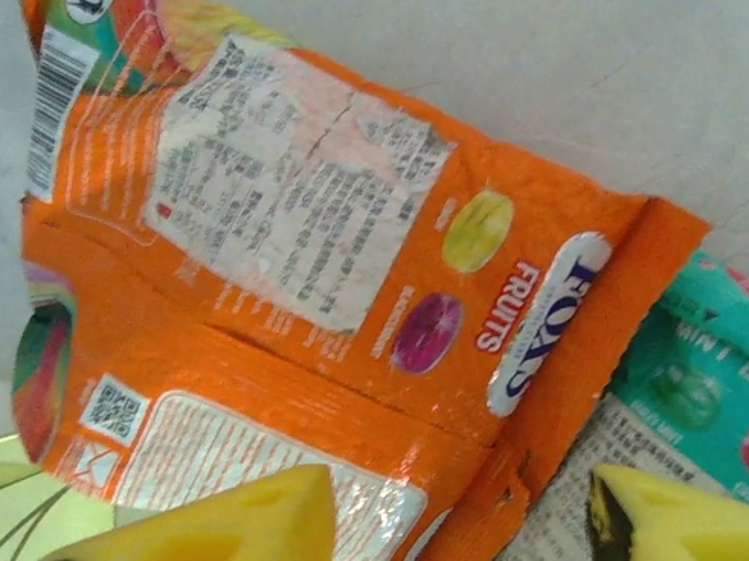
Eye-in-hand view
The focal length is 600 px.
Vertically, in the gripper's view, how far is the orange snack packet at [290, 267] from the jaws' center line? I need it in cm. Roughly is fine.
Answer: It's 2cm up.
Looking at the gripper, is the orange snack packet at [290, 267] off to its left or its right?
Answer: Hmm, left.
Say how far the tool tip is from the green packet at [740, 398]. I need it in cm. Roughly is fine.
Answer: Around 5cm, I'd say.
Determine if the end effector, advanced 7cm along its pointing direction, would still be short of the orange snack packet at [290, 267]. Write 1 for yes and 0 for no.
Answer: 0
